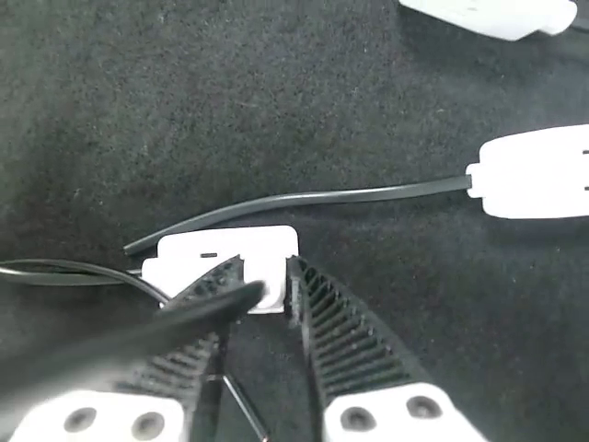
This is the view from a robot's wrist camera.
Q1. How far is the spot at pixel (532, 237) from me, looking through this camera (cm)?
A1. 15.7

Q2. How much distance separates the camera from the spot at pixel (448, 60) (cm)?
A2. 15.6

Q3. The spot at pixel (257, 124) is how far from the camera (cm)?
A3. 15.8

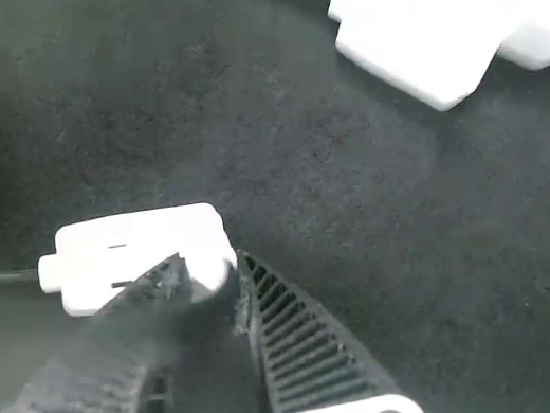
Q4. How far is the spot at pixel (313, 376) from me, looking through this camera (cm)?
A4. 9.0

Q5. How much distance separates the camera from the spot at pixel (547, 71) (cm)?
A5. 18.4

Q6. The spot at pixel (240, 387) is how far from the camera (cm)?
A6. 15.8

